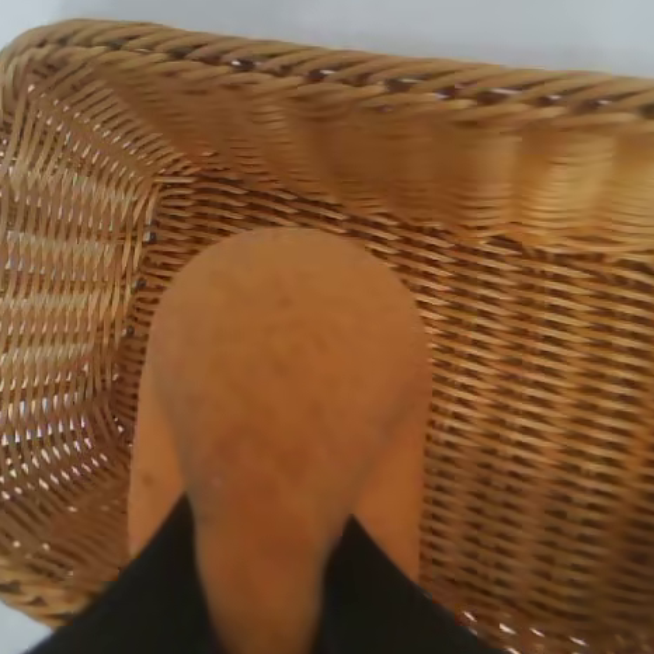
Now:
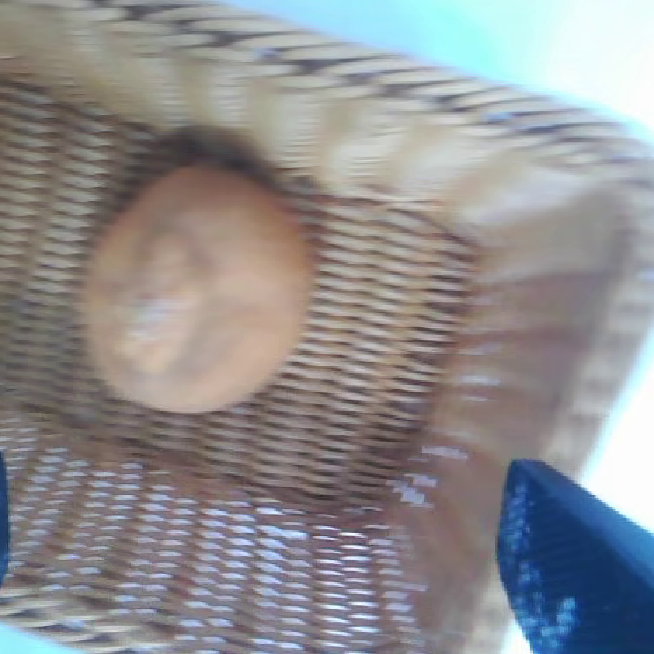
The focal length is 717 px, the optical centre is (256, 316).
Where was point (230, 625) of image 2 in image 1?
out of view
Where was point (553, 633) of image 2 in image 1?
on the gripper
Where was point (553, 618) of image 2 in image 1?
on the gripper
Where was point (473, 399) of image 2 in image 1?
out of view
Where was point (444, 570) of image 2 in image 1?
out of view
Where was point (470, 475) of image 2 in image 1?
out of view
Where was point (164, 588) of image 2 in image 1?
out of view
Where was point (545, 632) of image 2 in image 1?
on the gripper
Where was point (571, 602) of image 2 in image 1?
on the gripper
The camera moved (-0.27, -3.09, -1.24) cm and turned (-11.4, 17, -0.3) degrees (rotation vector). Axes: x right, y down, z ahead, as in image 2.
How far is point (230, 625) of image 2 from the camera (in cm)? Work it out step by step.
In image 1: out of view, so can't triangulate
Depth by eye ~ 23.9 cm
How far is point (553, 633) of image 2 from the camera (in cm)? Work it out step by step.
In image 1: it moves with the camera, so can't triangulate
Depth by eye ~ 10.4 cm
